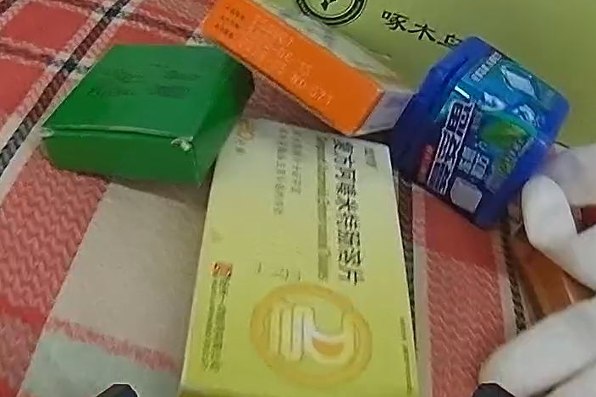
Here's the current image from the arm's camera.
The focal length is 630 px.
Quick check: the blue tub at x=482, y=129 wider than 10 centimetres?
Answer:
no
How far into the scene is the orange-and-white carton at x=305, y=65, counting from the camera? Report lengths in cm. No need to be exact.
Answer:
~20 centimetres
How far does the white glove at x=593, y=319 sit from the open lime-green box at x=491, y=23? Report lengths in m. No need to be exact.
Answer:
~0.16 metres
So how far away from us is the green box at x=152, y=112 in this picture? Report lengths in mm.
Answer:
~203 millimetres
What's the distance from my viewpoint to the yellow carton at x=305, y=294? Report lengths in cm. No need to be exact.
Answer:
~18 centimetres
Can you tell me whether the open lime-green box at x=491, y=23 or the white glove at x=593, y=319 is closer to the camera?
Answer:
the white glove
